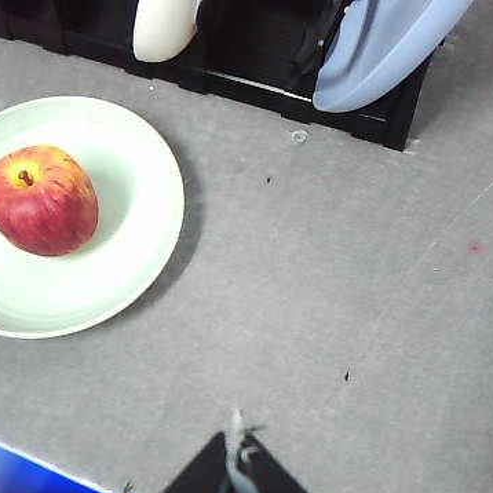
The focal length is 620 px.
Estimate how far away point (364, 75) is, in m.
0.38
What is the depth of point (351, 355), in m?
0.42
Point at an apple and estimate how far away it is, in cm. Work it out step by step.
Location: (42, 200)
Edges: (15, 149), (67, 253)
Apparent size = √((67 - 15)² + (253 - 149)²) = 116 px
Real size ≈ 7.7 cm
Distance = focal length × real size / apparent size = 620 × 7.7 / 116 = 41.2 cm
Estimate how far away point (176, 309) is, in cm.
44.6
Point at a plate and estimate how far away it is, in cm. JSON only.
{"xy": [121, 263], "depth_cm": 45.5}
